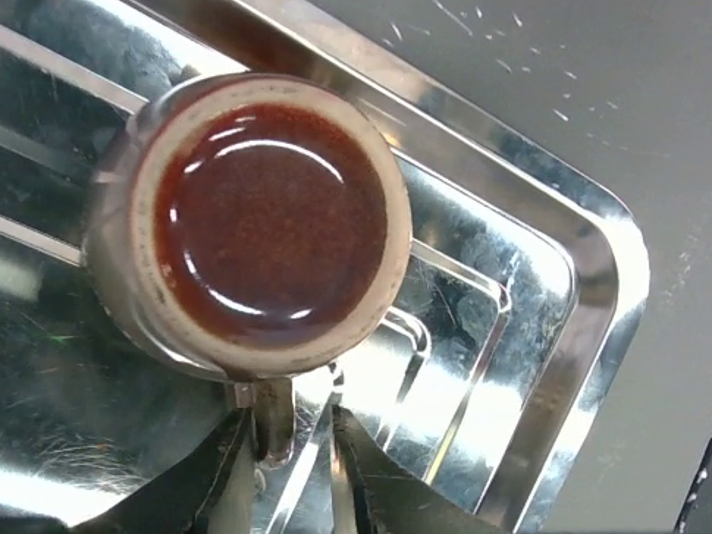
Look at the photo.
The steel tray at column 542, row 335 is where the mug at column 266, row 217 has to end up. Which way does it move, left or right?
right
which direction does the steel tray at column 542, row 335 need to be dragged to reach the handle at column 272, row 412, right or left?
left
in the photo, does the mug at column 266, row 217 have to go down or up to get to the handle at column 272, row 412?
down
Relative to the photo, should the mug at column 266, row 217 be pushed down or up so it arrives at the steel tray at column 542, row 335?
down
